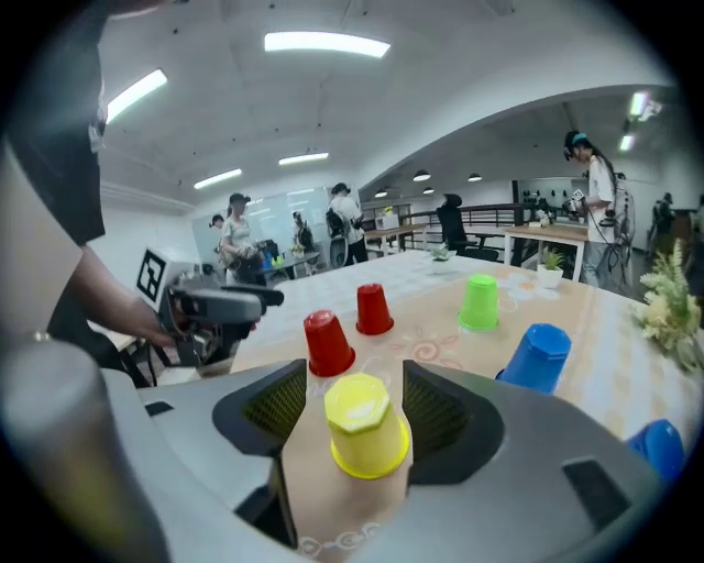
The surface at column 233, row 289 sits 22 centimeters from the camera.
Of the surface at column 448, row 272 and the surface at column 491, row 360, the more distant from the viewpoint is the surface at column 448, row 272.
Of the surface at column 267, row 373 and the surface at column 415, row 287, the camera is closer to the surface at column 267, row 373.
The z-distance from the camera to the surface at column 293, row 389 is 7 centimeters.
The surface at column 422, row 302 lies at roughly 36 centimeters from the camera.
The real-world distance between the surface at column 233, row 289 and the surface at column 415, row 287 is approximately 42 centimeters.
